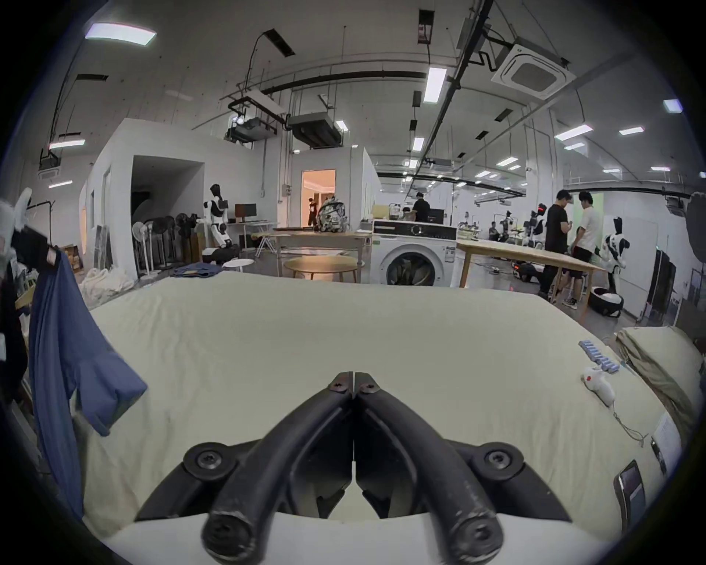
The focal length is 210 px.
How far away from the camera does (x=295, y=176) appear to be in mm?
6114

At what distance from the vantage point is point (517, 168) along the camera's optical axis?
5.76 metres

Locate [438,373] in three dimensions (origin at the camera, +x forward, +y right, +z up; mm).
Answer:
(388, 178, -190)

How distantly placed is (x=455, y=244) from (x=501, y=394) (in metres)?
1.18

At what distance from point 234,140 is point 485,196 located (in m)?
8.77

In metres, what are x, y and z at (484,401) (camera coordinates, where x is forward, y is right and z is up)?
(0.298, 0.244, -0.222)

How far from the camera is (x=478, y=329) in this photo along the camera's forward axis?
0.55m

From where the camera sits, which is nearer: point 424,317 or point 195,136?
point 424,317

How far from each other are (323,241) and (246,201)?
5162 millimetres

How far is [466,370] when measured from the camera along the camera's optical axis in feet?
1.27

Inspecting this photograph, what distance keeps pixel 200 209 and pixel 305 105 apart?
4883 millimetres

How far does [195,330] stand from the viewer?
1.546ft

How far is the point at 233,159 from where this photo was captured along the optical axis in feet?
14.83

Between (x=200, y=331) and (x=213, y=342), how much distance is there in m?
0.08

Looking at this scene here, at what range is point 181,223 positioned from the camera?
3602mm

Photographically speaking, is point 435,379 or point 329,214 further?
point 329,214

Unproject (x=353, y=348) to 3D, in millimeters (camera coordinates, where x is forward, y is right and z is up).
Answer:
(479, 2, -157)

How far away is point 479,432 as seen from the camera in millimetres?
238

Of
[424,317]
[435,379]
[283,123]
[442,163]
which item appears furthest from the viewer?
[442,163]

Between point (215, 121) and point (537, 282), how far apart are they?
28.675 ft

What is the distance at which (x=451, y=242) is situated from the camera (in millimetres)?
1302

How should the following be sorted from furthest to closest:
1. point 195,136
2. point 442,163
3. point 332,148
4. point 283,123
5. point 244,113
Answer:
point 442,163
point 332,148
point 283,123
point 244,113
point 195,136

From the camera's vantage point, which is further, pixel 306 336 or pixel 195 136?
pixel 195 136
